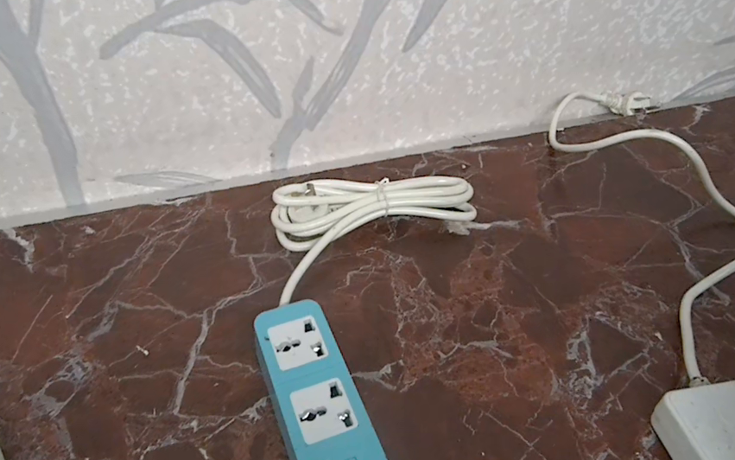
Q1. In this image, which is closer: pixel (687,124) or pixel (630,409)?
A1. pixel (630,409)

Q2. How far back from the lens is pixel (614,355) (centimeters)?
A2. 44.1cm

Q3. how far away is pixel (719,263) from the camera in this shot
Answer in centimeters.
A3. 51.2cm

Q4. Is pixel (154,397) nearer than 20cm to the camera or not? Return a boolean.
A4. false

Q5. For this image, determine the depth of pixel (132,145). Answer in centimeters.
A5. 53.0cm

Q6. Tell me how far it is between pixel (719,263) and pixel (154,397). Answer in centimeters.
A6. 45.4cm

